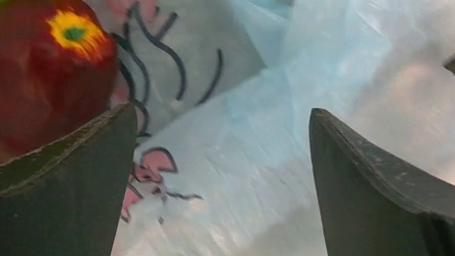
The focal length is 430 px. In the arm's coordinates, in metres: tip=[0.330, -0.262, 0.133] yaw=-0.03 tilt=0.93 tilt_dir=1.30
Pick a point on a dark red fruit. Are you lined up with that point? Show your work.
Dark red fruit: at (26, 73)
Spot straight below the gripper: (171, 94)
Offset right in the picture ≈ -0.069 m
Offset up in the picture ≈ 0.013 m
Picture right, in the arm's axes = (cos(yaw), sin(yaw)) = (cos(-0.03), sin(-0.03)) = (1.000, -0.030)
Picture up, in the arm's axes = (-sin(yaw), cos(yaw)) = (0.030, 1.000)
Move = offset right · picture right + offset up · picture up = -0.069 · (1.000, -0.030) + 0.013 · (0.030, 1.000) = (-0.069, 0.015) m
Target = tip + move = (0.330, -0.262) + (-0.069, 0.015) = (0.261, -0.247) m
Length of the move = √((-0.069)² + 0.015²) = 0.071 m
Lined up (within 0.02 m)? 0.071 ≥ 0.02, so no
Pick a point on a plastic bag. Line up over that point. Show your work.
Plastic bag: at (414, 23)
Spot straight below the gripper: (171, 94)
Offset right in the picture ≈ 0.112 m
Offset up in the picture ≈ 0.040 m
Picture right, in the arm's axes = (cos(yaw), sin(yaw)) = (cos(-0.03), sin(-0.03)) = (1.000, -0.030)
Picture up, in the arm's axes = (-sin(yaw), cos(yaw)) = (0.030, 1.000)
Move = offset right · picture right + offset up · picture up = 0.112 · (1.000, -0.030) + 0.040 · (0.030, 1.000) = (0.113, 0.037) m
Target = tip + move = (0.330, -0.262) + (0.113, 0.037) = (0.443, -0.225) m
Length of the move = √(0.113² + 0.037²) = 0.119 m
Already lined up (within 0.02 m)? 0.119 ≥ 0.02, so no
